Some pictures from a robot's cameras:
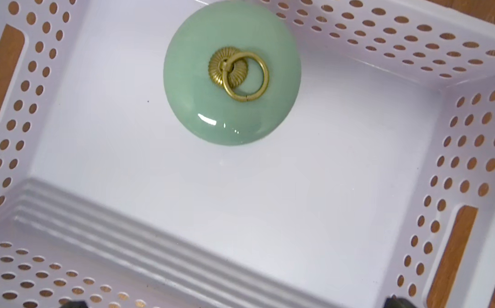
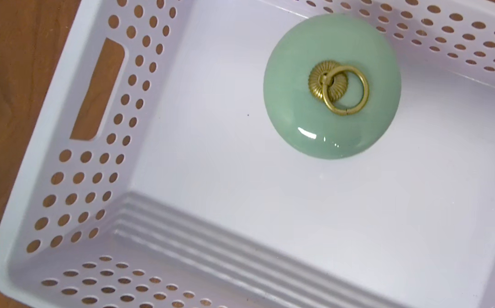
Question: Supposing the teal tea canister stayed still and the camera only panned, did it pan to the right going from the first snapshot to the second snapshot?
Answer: no

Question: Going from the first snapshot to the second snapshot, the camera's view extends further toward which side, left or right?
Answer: left

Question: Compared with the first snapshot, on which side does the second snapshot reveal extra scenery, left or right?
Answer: left

